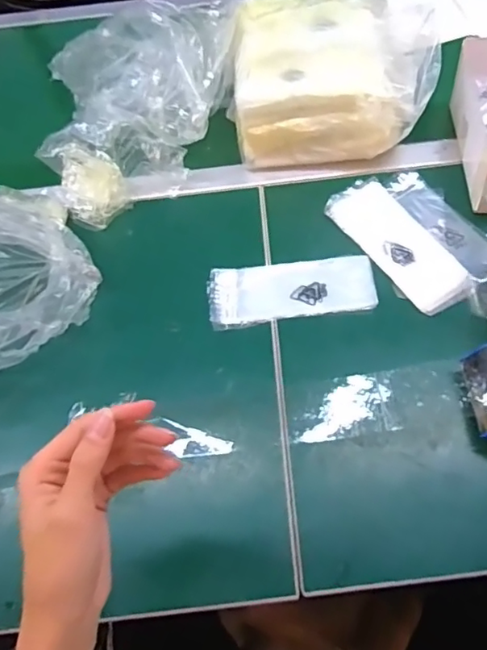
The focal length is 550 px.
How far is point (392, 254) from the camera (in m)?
0.604
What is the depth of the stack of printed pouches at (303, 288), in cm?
58.5
